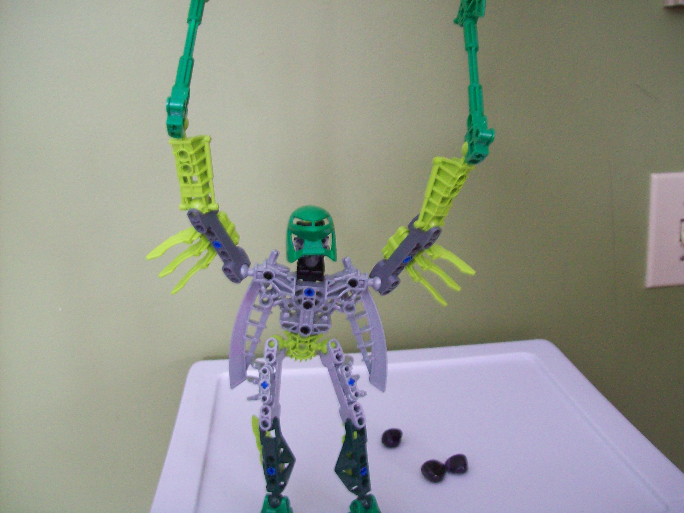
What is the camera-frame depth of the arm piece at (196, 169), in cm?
39.4
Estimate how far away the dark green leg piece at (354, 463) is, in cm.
43.2
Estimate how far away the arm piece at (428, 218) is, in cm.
39.5
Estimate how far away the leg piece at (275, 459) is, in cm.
43.2
